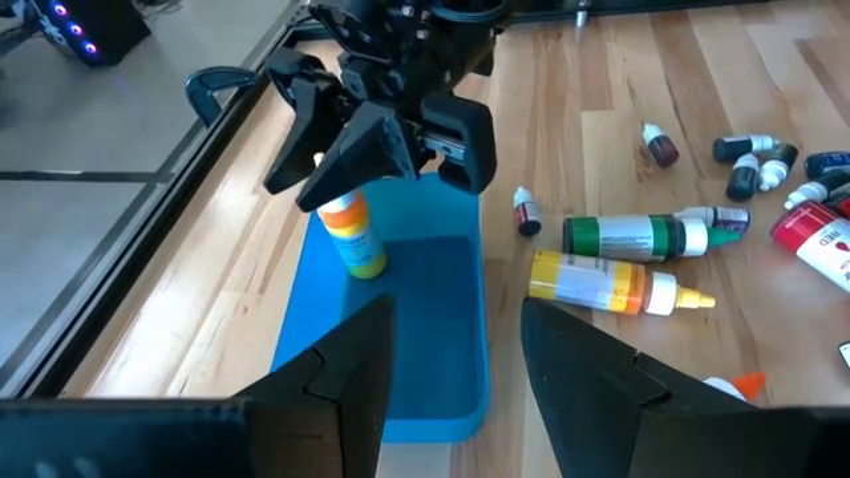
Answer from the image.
Would the yellow bottle @ (603,283) have to move rightward in the picture to reach its centre? Return JSON. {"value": "no"}
If the gripper must move toward the yellow bottle @ (603,283), should it shift right or left in this view? Return JSON. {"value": "right"}
Would you disagree or agree with calling it a mistake to say the green bottle @ (639,235) is left of the gripper from the camera's view? Return JSON. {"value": "agree"}
